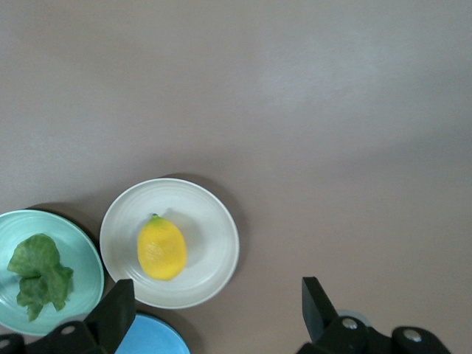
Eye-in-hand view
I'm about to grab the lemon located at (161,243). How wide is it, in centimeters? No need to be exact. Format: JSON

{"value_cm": 6}

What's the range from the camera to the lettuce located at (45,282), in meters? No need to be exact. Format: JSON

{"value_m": 0.40}

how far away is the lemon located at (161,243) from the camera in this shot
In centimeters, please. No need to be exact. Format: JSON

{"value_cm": 37}

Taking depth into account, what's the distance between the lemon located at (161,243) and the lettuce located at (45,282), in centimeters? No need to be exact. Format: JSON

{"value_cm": 18}

